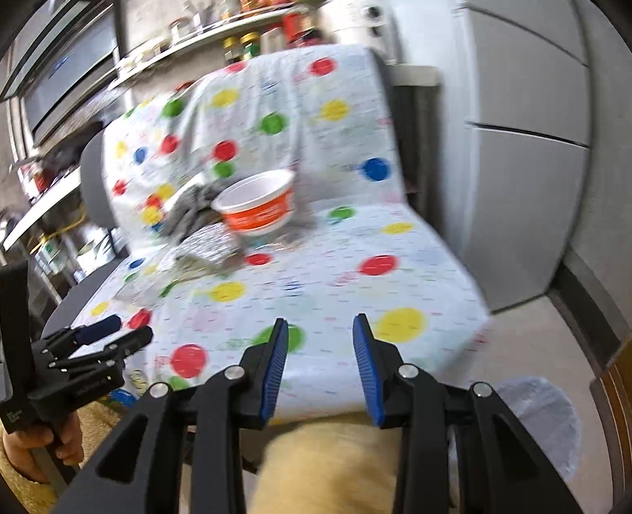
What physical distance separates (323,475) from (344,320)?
0.512 ft

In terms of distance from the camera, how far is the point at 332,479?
0.493 feet

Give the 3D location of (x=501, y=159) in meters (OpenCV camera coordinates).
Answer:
(0.394, -0.212, 0.404)

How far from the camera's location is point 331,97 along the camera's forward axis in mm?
401

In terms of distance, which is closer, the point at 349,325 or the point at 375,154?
the point at 349,325

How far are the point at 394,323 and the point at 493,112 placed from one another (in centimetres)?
46.5

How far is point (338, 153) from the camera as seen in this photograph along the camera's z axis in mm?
444

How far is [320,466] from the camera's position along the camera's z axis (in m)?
0.16

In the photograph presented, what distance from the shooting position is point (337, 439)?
0.20 m

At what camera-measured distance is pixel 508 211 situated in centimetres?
47.7

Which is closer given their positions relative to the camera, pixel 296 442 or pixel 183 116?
pixel 296 442

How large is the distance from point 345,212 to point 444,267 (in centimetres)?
23.8

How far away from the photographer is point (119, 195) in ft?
1.52

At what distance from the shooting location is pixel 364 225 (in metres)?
0.42

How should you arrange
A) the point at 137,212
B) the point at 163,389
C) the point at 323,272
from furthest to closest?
the point at 137,212, the point at 323,272, the point at 163,389

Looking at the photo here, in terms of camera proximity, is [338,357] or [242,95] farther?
[242,95]

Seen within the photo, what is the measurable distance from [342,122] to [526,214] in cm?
52.0

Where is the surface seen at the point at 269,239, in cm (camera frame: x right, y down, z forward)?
(-7.7, -2.9, 41.7)

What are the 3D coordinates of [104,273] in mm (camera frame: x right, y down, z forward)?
(-535, 37, 470)

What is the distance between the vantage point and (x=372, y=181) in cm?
45.9

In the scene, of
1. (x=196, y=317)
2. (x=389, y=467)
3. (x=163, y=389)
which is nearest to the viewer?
(x=163, y=389)

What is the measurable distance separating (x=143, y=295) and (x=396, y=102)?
1.853 feet

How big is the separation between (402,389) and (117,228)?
0.76 meters
